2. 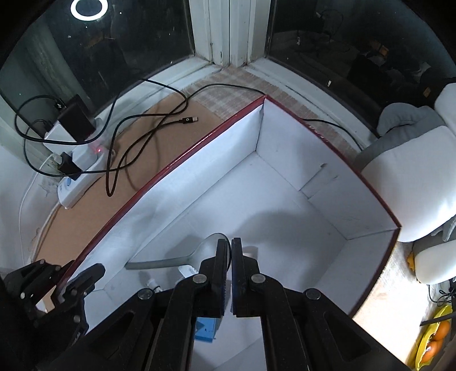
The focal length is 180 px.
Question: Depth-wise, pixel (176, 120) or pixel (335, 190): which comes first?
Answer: Pixel (335, 190)

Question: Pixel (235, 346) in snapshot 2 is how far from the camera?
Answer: ~16.0 cm

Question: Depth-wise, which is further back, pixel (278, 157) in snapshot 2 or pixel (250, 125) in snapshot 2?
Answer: Pixel (278, 157) in snapshot 2

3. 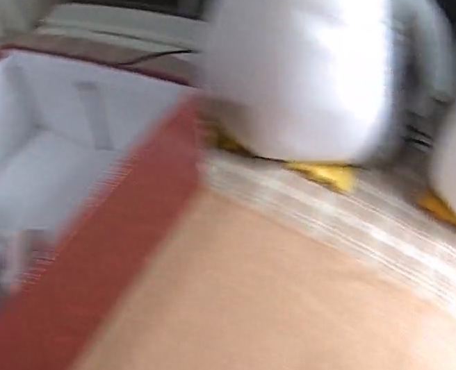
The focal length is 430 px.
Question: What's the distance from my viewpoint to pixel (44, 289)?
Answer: ~18.9 cm

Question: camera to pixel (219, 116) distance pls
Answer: ~35.5 cm

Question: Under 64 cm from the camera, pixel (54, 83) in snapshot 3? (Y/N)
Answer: Y

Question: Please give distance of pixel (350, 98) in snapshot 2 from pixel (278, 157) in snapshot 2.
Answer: ~21.9 cm

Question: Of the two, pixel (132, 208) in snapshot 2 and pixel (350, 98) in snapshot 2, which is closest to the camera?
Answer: Pixel (132, 208) in snapshot 2

